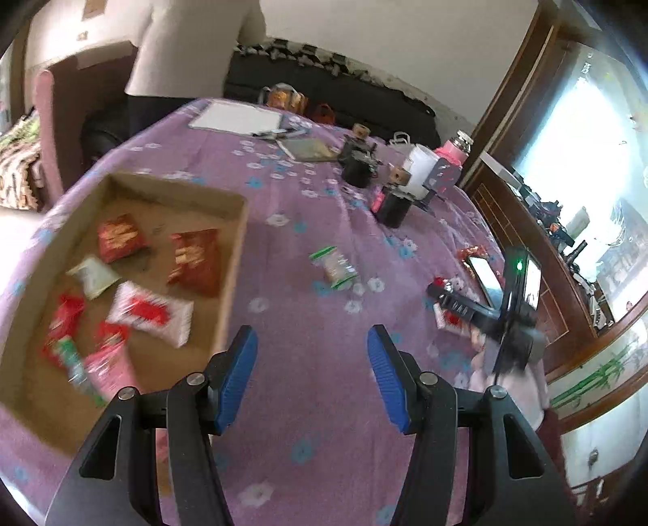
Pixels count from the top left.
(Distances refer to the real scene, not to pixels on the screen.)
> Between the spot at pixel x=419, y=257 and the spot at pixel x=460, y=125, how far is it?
around 174.3 cm
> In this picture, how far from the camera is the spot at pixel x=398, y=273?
around 33.5 cm
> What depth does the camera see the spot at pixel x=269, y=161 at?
around 41.5 cm
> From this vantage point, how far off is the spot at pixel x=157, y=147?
around 33.3 cm
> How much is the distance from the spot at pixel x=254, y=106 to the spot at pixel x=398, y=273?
around 55.4 cm
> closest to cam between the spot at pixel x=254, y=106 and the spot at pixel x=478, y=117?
the spot at pixel x=254, y=106
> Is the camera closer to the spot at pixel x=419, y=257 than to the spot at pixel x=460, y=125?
yes
